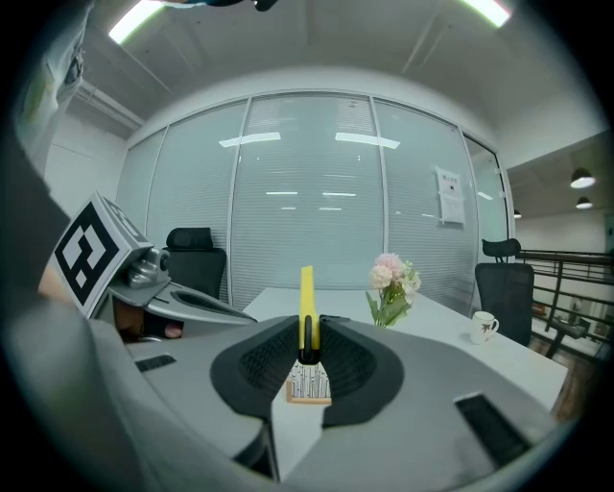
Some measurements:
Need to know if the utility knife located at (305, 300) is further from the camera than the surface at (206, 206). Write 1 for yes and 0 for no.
0
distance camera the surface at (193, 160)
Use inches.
Depth: 39.6 inches.
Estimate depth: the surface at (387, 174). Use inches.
Maybe 37.4 inches.
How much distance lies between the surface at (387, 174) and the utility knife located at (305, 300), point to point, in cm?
Around 116.7 centimeters.
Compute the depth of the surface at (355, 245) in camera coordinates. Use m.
0.958 meters from the camera.
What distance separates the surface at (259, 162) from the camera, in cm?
The surface at (259, 162) sits about 98.1 centimeters away.
